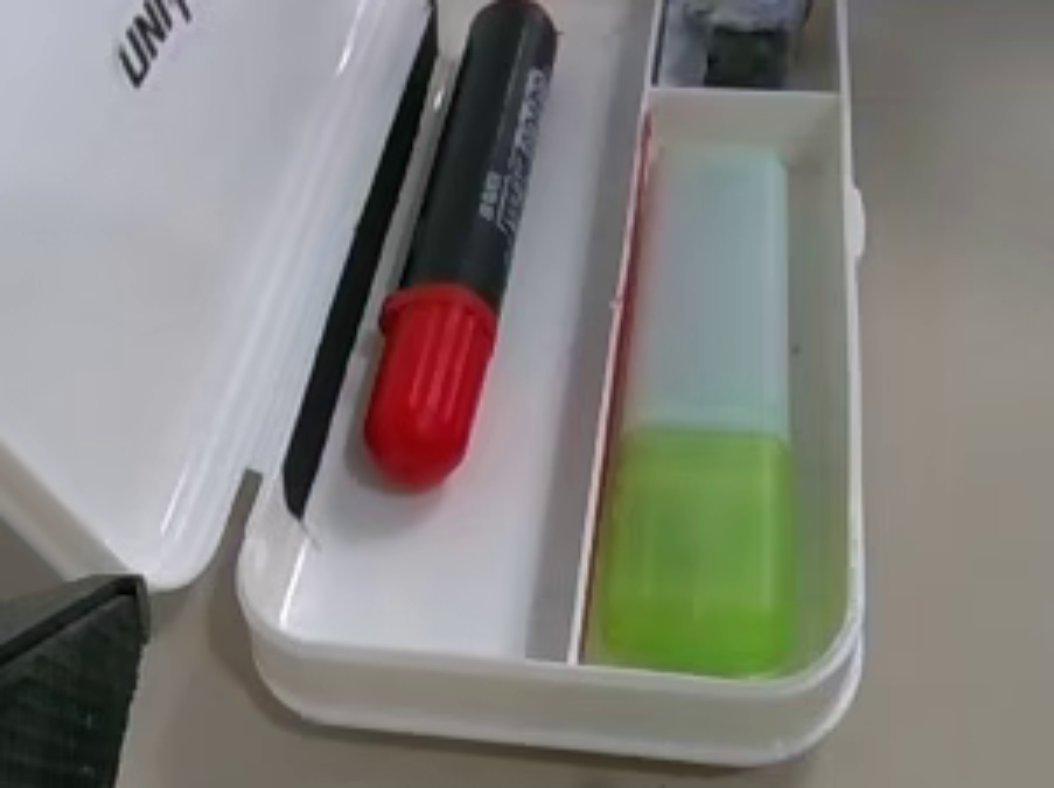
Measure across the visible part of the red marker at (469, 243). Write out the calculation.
Physical size ≈ 1.6 cm
Edges: (416, 232), (509, 252)
Size in pixels = √((509 - 416)² + (252 - 232)²) = 95 px
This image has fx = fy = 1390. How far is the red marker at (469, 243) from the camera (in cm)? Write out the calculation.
Distance from the camera = focal length · physical size / size in pixels = 1390 · 1.6 / 95 = 23.4 cm
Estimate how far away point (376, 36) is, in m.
0.274
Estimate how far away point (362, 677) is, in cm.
18.2
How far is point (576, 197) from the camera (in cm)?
26.3
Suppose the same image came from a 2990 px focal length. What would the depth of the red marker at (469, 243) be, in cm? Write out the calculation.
Distance from the camera = focal length · physical size / size in pixels = 2990 · 1.6 / 95 = 50.4 cm
